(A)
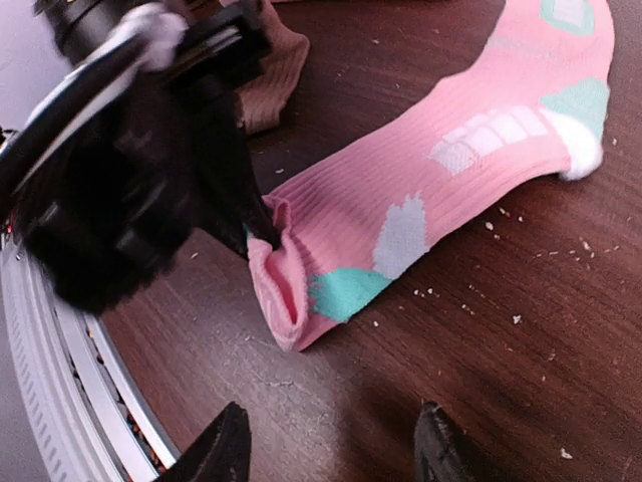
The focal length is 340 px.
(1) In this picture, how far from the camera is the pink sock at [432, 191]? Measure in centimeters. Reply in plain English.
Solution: It's 14 cm away.
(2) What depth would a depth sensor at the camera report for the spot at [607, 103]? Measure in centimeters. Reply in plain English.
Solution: 14 cm.
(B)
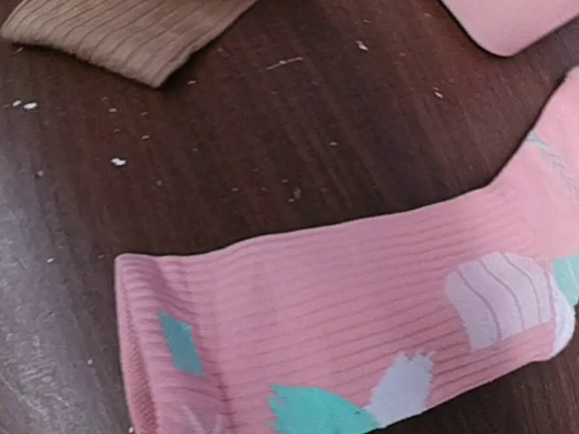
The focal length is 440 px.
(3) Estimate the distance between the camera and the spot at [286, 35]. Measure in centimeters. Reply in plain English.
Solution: 20 cm.
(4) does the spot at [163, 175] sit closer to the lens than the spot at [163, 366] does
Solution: no
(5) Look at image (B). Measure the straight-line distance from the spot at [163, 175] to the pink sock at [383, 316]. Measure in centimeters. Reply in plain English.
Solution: Roughly 10 cm.
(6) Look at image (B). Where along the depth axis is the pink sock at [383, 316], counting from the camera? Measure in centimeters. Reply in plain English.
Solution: It's about 16 cm away.
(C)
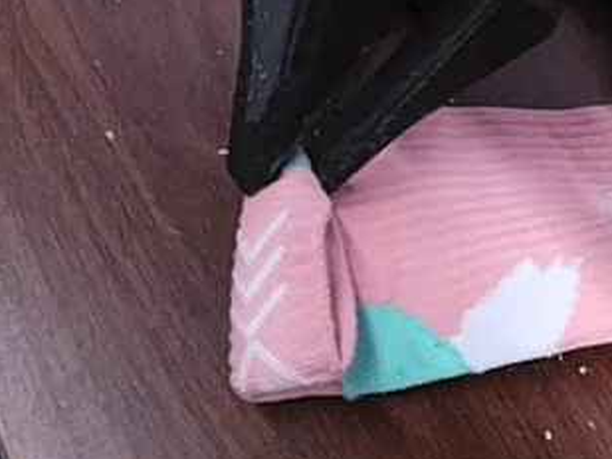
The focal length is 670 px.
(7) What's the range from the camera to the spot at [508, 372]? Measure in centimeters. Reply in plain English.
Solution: About 16 cm from the camera.
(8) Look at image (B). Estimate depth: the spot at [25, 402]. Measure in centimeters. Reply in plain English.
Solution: It's about 14 cm away.
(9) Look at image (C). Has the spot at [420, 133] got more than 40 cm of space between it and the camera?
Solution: no
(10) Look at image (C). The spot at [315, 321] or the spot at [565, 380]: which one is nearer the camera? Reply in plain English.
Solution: Pretty sure it's the spot at [315, 321].
